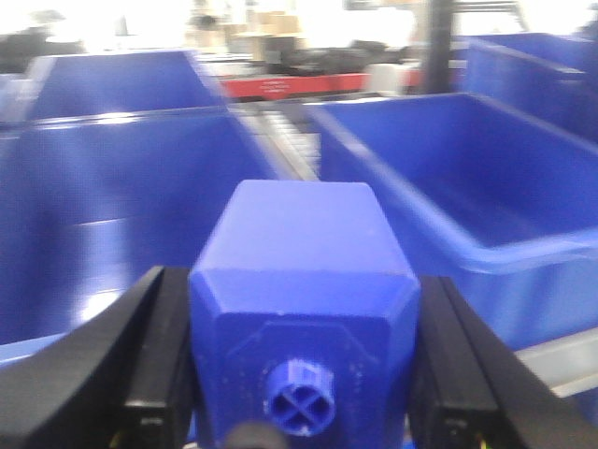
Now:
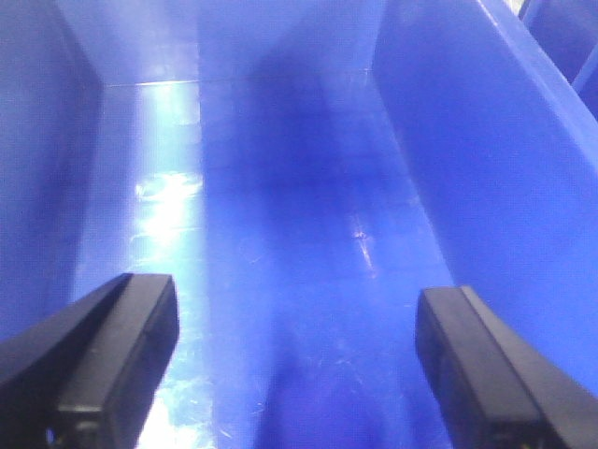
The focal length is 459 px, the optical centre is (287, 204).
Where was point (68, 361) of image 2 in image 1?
on the gripper
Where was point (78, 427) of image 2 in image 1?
on the gripper
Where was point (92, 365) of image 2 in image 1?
on the gripper
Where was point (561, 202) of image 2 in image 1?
[474, 247]
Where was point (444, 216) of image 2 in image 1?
hidden
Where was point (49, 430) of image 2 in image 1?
on the gripper
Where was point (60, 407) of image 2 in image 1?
on the gripper
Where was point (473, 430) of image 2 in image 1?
on the gripper
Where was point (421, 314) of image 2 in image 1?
on the gripper
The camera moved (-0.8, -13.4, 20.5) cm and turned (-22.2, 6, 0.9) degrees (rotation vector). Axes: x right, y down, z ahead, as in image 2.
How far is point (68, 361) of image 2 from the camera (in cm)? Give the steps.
In image 1: it moves with the camera, so can't triangulate
Depth ≈ 8.0 cm
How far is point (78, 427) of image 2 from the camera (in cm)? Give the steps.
In image 1: it moves with the camera, so can't triangulate
Depth ≈ 7.2 cm
